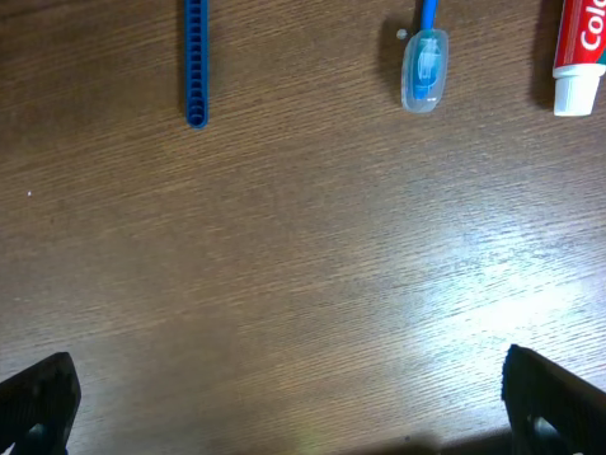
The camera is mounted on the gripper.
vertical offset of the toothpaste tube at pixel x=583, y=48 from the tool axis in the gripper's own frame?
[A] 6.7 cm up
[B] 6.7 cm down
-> [A] 6.7 cm up
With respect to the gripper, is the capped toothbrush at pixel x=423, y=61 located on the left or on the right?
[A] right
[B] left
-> [A] right
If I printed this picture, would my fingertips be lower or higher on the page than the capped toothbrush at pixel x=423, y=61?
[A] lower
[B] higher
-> [A] lower
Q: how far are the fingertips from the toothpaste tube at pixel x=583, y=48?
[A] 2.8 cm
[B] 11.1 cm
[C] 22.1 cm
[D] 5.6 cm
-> [C] 22.1 cm
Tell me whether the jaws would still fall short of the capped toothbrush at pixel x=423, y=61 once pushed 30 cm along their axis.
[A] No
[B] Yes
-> [A] No
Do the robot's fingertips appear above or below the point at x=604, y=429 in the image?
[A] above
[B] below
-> [A] above
